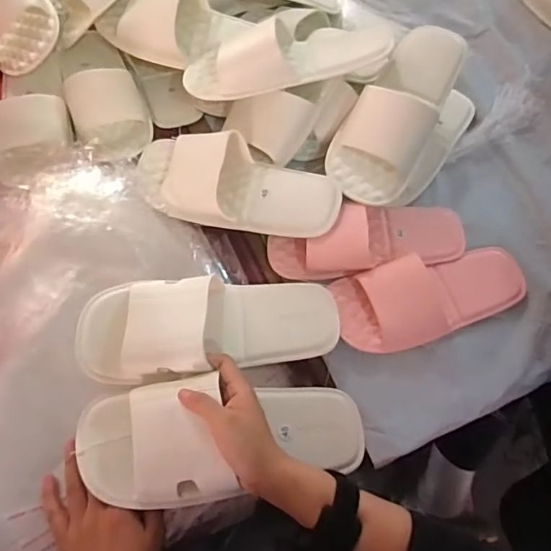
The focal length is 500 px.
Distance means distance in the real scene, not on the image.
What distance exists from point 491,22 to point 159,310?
0.67 m

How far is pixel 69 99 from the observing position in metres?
0.64

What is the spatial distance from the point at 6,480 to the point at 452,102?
68.8 centimetres

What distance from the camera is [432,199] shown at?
63.3 cm

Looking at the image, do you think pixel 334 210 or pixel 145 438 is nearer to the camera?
pixel 145 438

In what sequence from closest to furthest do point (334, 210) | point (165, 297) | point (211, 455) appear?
1. point (211, 455)
2. point (165, 297)
3. point (334, 210)

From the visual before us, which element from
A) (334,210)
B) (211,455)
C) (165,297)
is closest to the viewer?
(211,455)

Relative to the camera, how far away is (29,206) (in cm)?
56.5

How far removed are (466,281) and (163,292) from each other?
34.1 cm

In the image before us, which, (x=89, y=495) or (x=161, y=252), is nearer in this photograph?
(x=89, y=495)

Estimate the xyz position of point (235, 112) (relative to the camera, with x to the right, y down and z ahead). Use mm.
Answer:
(-51, -206, 630)

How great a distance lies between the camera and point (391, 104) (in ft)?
1.87

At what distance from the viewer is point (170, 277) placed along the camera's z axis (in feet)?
1.84

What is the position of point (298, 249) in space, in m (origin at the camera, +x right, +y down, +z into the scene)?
(0.027, -0.031, 0.593)

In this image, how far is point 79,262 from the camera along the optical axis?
0.55 meters

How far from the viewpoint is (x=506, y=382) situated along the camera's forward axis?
0.55 meters

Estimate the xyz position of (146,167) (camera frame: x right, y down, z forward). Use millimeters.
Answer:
(-161, -135, 621)

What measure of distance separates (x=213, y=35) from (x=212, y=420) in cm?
50.5

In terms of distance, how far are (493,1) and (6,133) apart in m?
0.74

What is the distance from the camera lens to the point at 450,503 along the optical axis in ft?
2.88

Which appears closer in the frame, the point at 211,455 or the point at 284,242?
the point at 211,455

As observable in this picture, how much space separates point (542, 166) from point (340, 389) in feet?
1.33

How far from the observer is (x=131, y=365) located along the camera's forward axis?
48.0 centimetres
